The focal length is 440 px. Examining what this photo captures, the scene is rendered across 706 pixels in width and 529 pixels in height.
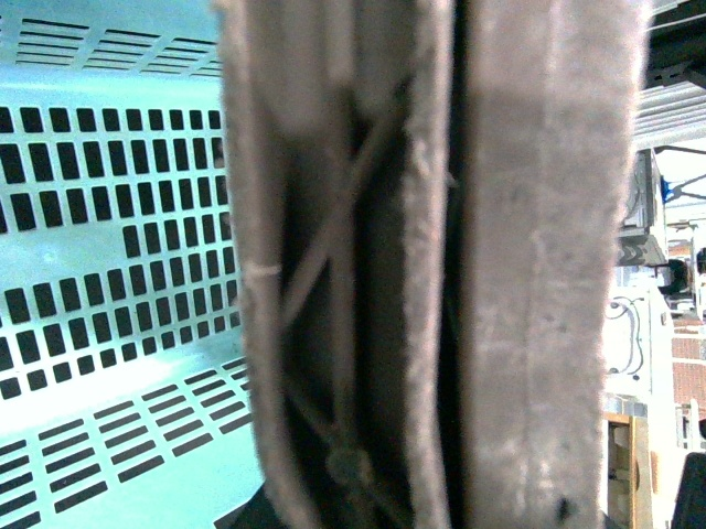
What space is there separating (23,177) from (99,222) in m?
0.043

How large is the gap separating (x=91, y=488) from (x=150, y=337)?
3.90 inches

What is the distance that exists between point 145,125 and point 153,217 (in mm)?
57

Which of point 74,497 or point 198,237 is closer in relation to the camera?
point 74,497

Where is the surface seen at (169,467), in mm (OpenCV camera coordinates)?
(-103, 111, 246)

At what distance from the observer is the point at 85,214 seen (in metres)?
0.259

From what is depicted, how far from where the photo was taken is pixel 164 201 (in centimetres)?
29.1

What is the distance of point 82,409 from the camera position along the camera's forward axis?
276 millimetres

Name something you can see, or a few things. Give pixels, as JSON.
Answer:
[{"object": "brown handles", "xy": [440, 265]}]

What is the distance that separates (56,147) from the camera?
243 millimetres

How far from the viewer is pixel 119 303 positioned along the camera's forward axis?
0.281m

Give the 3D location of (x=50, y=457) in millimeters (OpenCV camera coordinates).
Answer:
(-171, 106, 247)

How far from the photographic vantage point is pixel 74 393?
0.273 meters

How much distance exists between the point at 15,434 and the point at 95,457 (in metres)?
0.050

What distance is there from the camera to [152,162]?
0.280 metres

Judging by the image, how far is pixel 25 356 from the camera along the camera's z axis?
0.827 ft
